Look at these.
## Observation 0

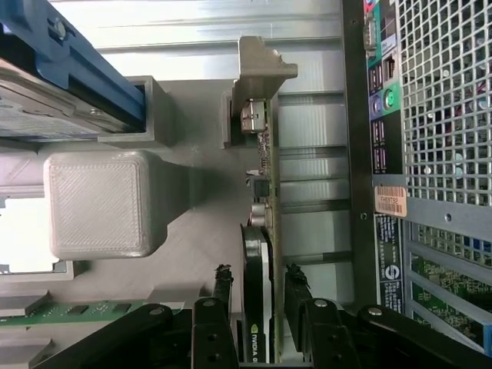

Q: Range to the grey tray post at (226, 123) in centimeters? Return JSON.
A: {"value_cm": 17.8}
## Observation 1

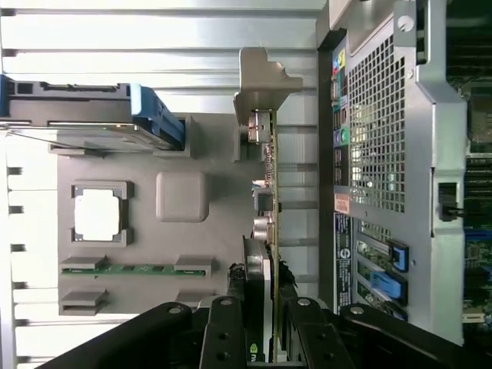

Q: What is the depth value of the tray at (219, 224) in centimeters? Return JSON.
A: {"value_cm": 31.5}
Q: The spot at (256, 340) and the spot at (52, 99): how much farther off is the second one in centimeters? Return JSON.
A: {"value_cm": 2.6}
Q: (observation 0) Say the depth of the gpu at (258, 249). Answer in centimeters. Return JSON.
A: {"value_cm": 14.5}
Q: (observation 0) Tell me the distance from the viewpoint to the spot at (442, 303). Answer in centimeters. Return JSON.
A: {"value_cm": 21.1}
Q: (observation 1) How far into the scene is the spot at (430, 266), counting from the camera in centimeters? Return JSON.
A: {"value_cm": 15.5}
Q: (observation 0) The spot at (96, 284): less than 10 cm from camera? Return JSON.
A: {"value": false}
